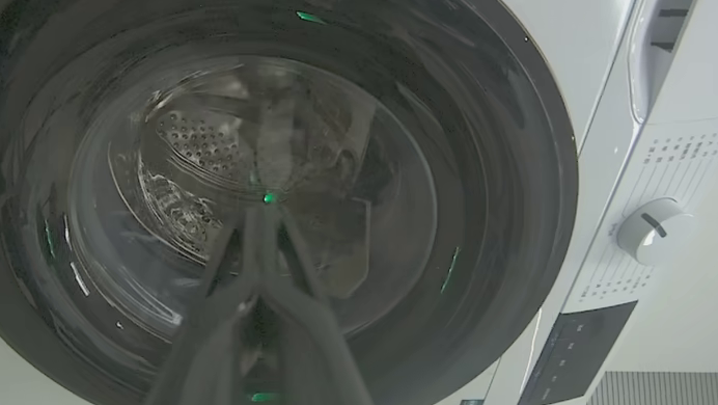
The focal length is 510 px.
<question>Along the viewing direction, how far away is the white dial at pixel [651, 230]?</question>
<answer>about 47.1 centimeters</answer>
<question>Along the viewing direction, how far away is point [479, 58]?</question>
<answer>about 33.4 centimeters</answer>
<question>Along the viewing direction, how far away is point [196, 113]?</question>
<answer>about 39.9 centimeters</answer>
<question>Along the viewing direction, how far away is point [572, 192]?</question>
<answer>about 39.7 centimeters</answer>
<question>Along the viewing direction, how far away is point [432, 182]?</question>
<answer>about 40.4 centimeters</answer>
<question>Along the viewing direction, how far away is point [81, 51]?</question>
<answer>about 30.8 centimeters</answer>
